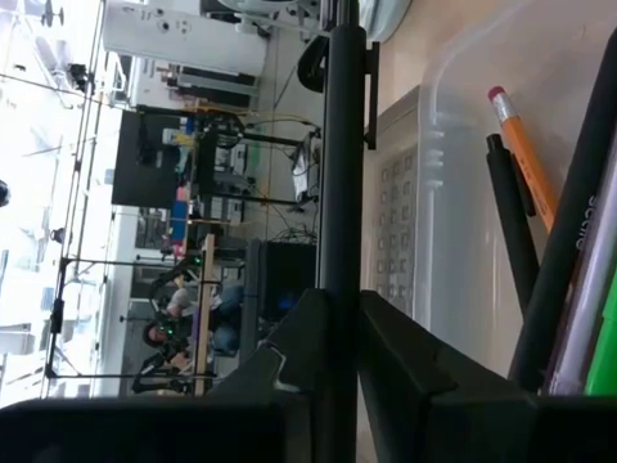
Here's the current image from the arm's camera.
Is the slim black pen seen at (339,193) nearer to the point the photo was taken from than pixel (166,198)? yes
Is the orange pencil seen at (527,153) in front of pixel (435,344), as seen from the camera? no
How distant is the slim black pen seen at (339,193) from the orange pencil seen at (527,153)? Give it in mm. 99 mm
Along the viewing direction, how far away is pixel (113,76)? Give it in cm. 416.3 cm
